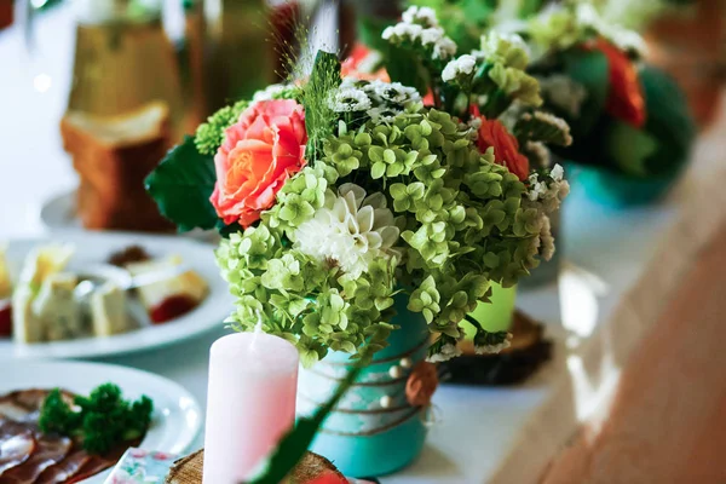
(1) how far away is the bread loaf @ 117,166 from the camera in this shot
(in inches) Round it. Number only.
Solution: 52
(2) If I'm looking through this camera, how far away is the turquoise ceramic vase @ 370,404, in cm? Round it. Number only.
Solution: 92
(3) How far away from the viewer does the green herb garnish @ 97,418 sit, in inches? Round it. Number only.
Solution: 37
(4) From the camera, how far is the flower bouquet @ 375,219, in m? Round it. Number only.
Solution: 0.83
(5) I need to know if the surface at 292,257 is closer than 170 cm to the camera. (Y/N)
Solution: Y
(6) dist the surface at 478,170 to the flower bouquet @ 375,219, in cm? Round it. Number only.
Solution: 7
